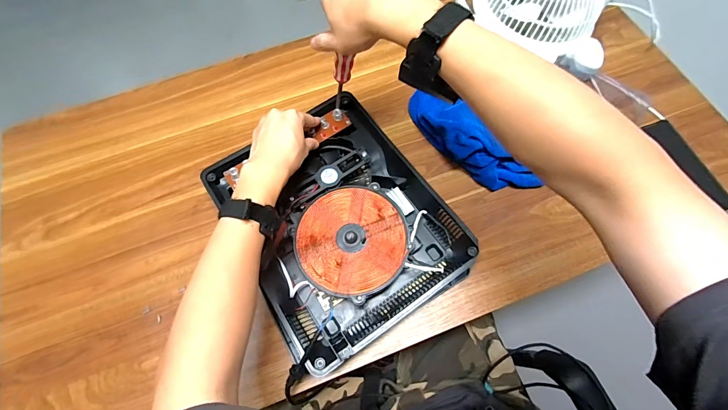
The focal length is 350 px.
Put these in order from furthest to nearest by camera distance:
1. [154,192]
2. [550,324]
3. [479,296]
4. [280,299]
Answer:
1. [550,324]
2. [154,192]
3. [479,296]
4. [280,299]

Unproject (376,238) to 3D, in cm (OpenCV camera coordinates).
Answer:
(1.8, 4.6, 48.9)

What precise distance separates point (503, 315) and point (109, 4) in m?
2.36

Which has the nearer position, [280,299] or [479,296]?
[280,299]

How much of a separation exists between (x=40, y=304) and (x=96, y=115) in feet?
1.08

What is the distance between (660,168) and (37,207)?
809mm

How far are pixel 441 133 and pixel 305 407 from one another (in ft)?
1.69

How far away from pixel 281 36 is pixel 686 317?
2386 mm

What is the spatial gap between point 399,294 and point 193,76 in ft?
1.81

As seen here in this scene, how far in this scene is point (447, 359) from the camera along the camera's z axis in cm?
64.1

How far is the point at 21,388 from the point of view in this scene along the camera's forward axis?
483mm

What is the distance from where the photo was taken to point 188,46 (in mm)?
2001

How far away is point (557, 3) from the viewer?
0.58m

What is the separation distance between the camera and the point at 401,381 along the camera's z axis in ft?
2.22

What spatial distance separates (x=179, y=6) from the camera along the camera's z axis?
1.94 m

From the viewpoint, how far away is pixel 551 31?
610mm

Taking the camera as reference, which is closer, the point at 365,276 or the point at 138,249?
the point at 365,276

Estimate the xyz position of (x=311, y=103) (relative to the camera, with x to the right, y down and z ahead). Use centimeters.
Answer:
(-9.6, -18.4, 64.0)

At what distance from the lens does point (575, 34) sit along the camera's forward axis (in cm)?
63.0

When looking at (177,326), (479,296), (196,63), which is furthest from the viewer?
(196,63)

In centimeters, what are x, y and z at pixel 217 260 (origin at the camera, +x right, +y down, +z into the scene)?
(-14.4, 5.4, 34.5)

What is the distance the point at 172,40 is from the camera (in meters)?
1.97

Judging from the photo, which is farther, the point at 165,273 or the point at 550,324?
the point at 550,324
